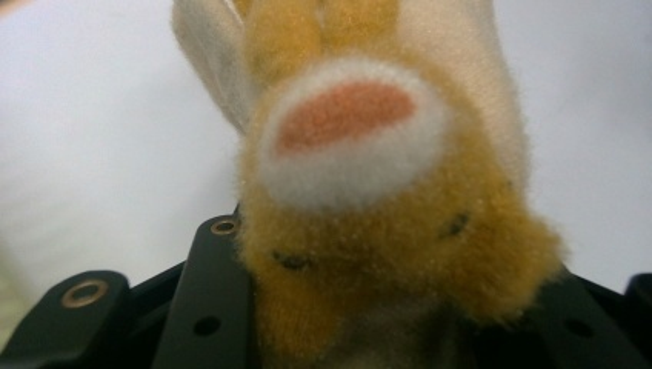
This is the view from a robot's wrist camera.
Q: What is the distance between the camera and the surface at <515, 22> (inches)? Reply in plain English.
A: Looking through the camera, the surface at <515, 22> is about 9.6 inches away.
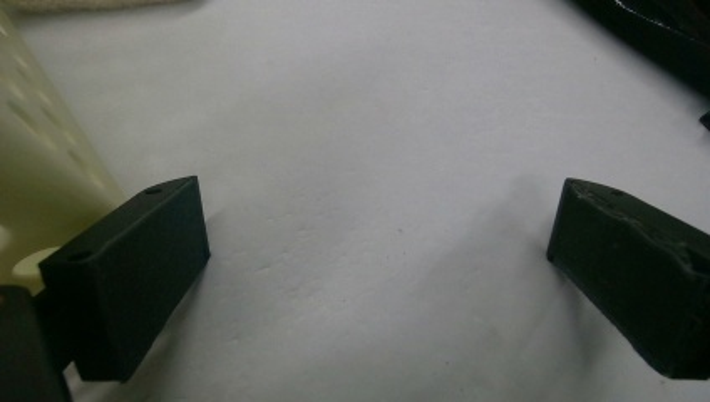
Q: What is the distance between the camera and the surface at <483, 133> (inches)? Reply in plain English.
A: Looking through the camera, the surface at <483, 133> is about 4.5 inches away.
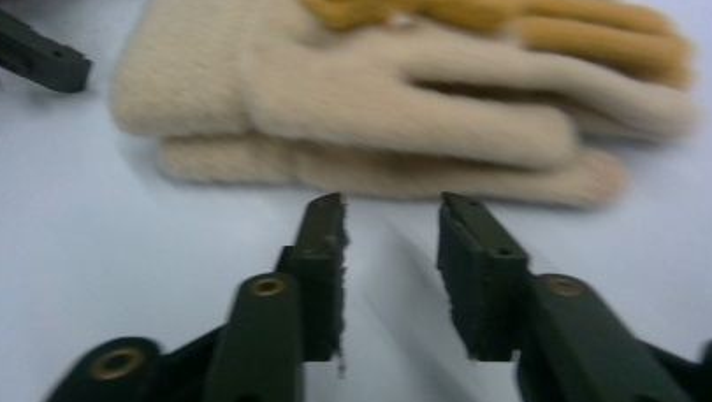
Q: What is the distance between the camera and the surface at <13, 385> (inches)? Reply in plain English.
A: Looking through the camera, the surface at <13, 385> is about 4.5 inches away.
